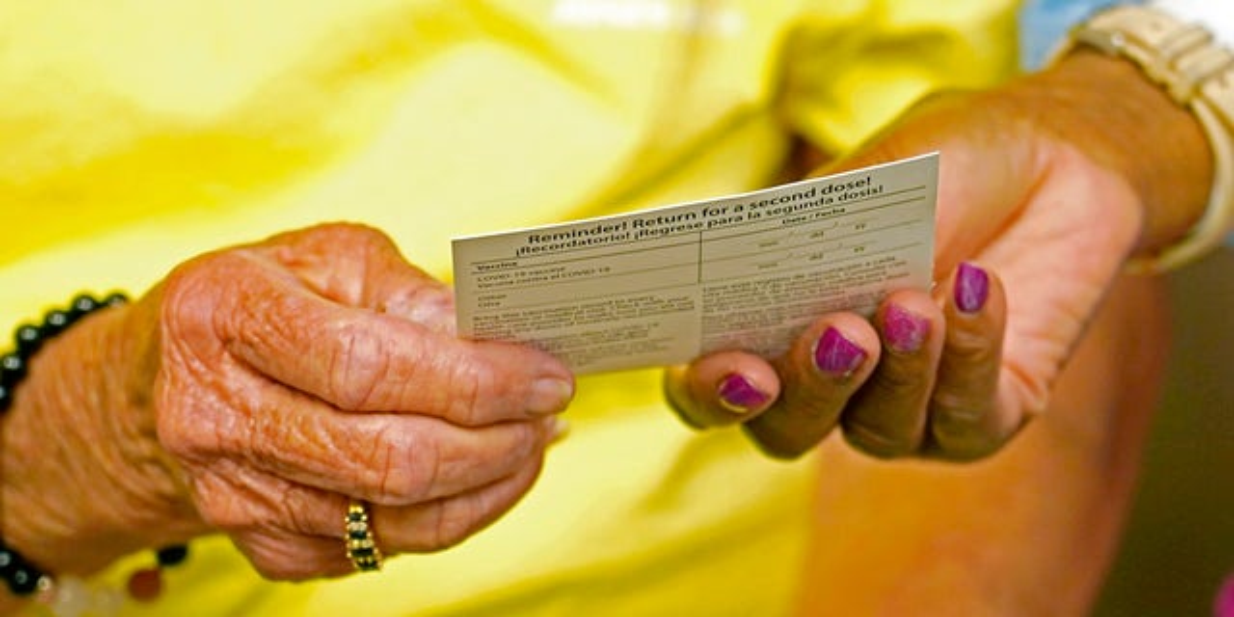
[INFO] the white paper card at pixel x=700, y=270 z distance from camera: 45.5 cm
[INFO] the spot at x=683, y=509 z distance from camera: 61.3 cm
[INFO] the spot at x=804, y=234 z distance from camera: 45.1 cm
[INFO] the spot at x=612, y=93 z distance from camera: 58.0 cm
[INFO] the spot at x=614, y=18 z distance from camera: 57.2 cm
